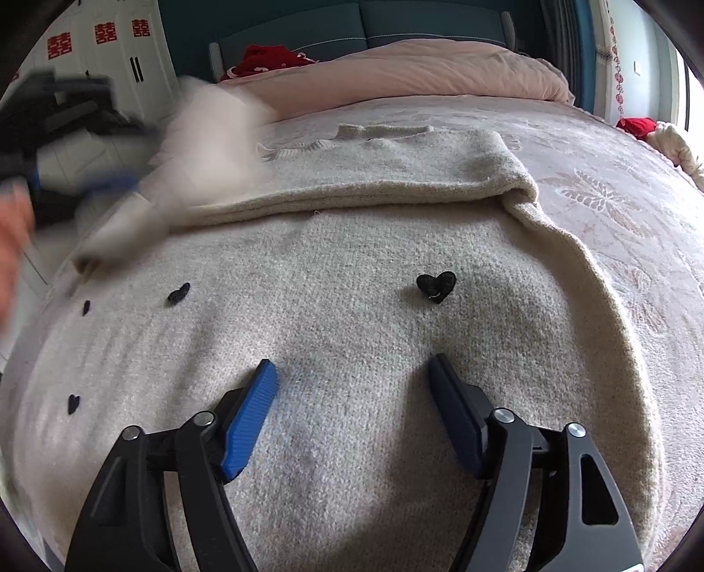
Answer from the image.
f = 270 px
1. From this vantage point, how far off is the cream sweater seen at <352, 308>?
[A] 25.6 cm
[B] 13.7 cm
[B]
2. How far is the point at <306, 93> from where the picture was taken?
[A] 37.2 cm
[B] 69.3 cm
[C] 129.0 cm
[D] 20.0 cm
[B]
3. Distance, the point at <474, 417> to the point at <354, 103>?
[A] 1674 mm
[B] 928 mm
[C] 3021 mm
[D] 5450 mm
[B]
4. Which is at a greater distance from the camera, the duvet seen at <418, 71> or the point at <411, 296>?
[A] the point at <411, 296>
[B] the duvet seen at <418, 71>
[B]
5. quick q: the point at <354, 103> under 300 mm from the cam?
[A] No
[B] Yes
[A]
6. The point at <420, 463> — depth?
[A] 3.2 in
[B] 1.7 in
[A]
